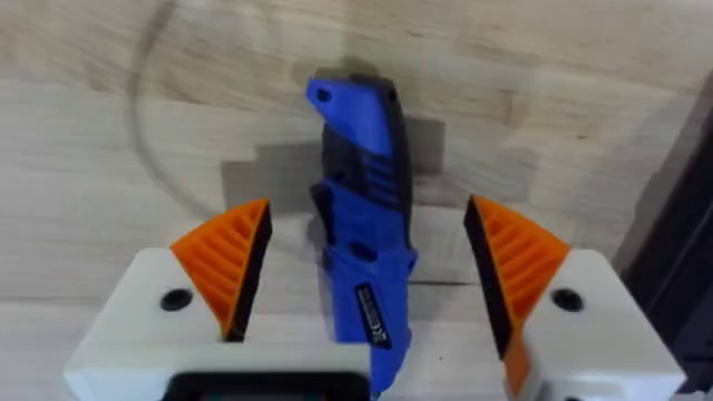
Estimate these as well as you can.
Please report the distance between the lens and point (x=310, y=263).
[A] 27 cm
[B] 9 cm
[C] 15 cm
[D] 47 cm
[A]
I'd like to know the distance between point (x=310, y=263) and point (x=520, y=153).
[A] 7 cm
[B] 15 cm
[B]
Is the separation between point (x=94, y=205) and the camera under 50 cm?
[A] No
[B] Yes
[B]
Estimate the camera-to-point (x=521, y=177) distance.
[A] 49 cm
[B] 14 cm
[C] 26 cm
[C]
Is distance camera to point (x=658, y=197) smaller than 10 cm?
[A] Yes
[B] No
[B]
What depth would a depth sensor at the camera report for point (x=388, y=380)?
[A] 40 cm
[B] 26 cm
[B]
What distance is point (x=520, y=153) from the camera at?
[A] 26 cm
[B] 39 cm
[A]
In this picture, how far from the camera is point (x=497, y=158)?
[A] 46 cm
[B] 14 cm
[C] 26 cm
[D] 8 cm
[C]
